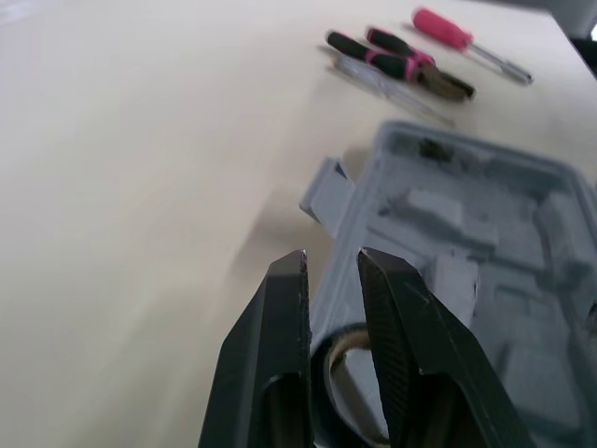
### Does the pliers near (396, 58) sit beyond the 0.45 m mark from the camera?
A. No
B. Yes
A

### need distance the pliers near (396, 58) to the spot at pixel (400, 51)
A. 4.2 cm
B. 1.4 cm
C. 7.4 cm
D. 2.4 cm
D

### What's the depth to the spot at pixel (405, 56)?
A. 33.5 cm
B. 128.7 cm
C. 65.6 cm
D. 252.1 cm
A

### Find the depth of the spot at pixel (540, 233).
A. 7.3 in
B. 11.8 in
A

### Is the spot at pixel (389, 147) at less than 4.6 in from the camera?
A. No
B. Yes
A

